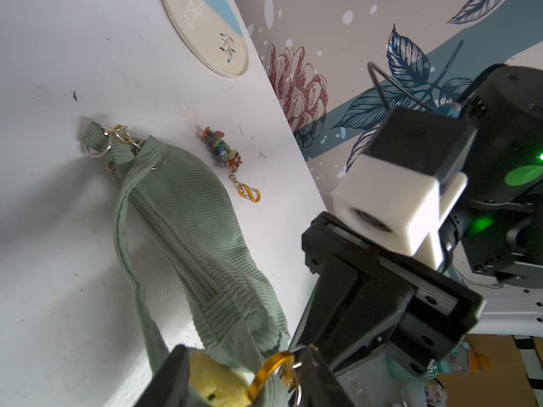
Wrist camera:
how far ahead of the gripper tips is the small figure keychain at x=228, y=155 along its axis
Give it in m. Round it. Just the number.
0.34
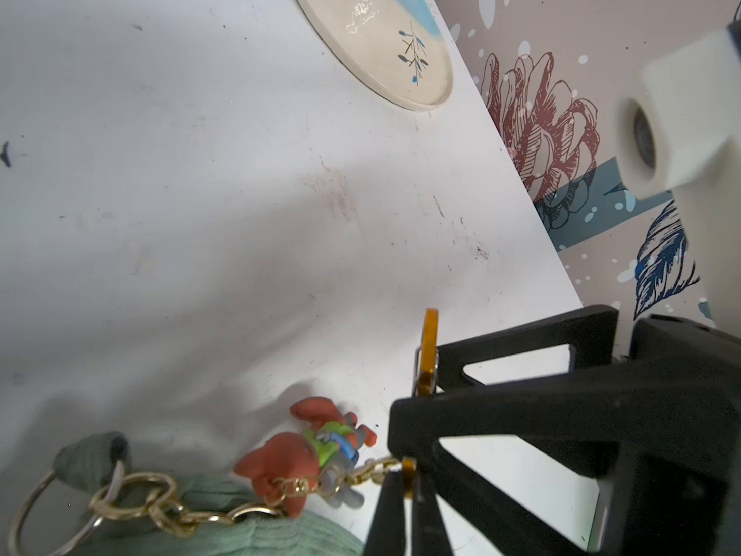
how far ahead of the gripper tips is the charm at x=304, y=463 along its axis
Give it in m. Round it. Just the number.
0.03
